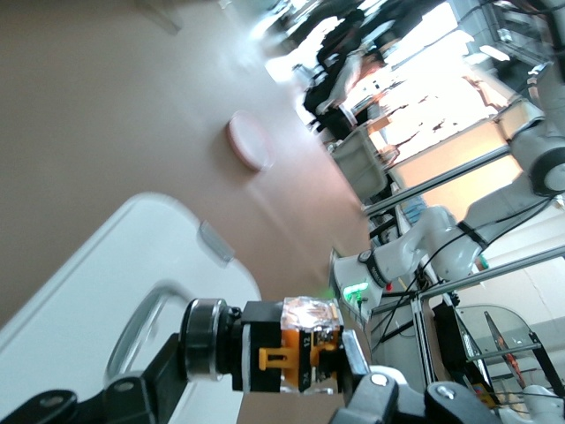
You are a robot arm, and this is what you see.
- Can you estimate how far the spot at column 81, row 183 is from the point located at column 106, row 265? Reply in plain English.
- Just about 9.7 in.
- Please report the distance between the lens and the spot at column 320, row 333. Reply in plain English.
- That's 5.3 in.
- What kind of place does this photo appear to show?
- A robotics lab or workshop
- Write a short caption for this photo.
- A tilted wrist-camera view shows a black gripper, a white surface and another robot arm in a cluttered indoor workspace.
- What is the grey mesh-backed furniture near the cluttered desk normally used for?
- Sitting on
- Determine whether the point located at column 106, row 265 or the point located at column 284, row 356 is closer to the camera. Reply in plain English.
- The point located at column 284, row 356 is in front.
